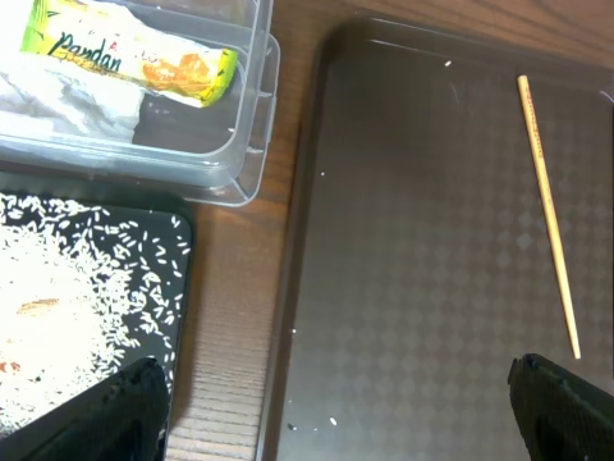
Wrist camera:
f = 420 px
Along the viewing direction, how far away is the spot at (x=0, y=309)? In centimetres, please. 29.2
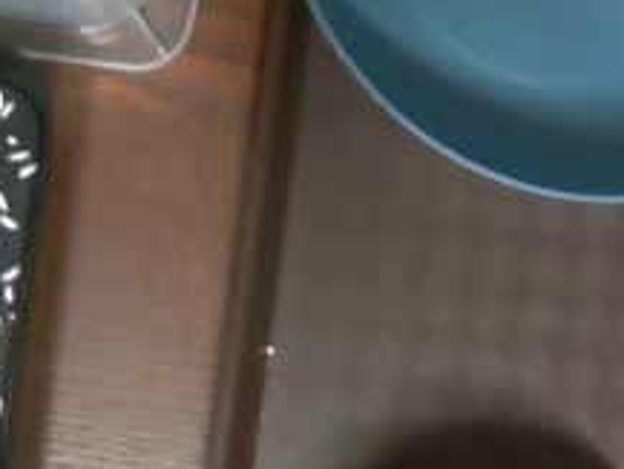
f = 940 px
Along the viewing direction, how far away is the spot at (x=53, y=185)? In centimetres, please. 30.9
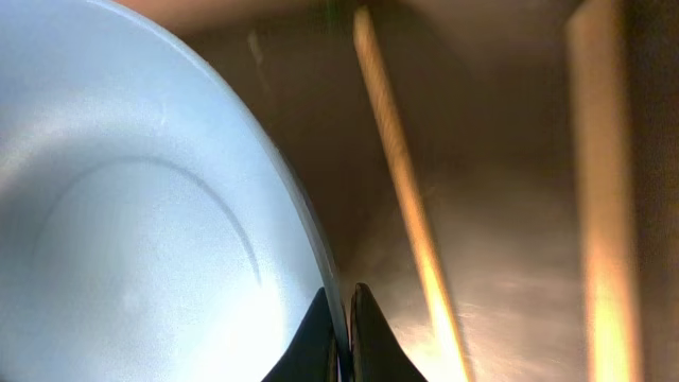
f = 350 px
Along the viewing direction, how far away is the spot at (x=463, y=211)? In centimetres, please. 15.8
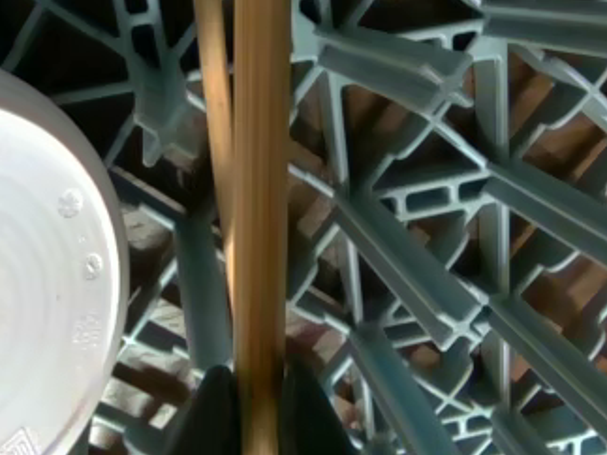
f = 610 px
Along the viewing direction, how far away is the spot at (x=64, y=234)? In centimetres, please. 12.7
